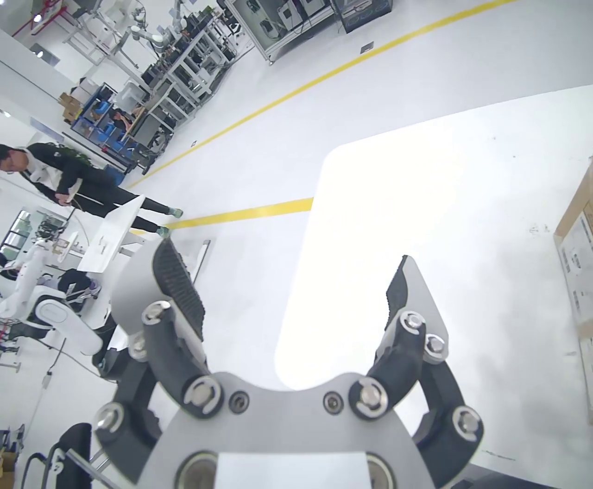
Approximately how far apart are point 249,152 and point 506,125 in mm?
2136

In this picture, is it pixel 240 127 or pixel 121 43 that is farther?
pixel 121 43

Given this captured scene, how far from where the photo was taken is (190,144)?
11.504 feet

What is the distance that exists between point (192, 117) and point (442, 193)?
4.883 metres

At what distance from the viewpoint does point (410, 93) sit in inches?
51.98

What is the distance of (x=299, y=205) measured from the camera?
4.871 ft

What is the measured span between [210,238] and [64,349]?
2958 mm

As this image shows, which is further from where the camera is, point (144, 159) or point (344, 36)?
point (144, 159)

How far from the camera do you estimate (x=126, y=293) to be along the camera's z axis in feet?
0.276

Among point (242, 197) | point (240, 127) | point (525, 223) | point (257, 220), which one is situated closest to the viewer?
point (525, 223)

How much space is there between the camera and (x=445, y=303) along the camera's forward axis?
324 millimetres

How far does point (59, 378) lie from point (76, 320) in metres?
2.492

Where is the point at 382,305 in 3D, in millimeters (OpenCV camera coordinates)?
(159, 101, 374)

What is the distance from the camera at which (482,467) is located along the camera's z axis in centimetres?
23.2

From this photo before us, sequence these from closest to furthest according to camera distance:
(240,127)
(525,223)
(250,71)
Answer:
1. (525,223)
2. (240,127)
3. (250,71)

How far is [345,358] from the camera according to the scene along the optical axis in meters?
0.373

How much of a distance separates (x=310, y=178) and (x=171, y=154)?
3532mm

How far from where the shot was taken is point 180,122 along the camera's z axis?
4505mm

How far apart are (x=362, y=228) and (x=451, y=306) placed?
20.9 cm

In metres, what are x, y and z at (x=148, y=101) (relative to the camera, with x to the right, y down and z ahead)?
(-2.769, -2.874, 4.185)

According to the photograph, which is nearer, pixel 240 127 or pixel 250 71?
pixel 240 127

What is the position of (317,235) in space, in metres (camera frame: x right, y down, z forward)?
(0.067, -0.026, 0.516)

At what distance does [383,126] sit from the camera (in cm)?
134.1
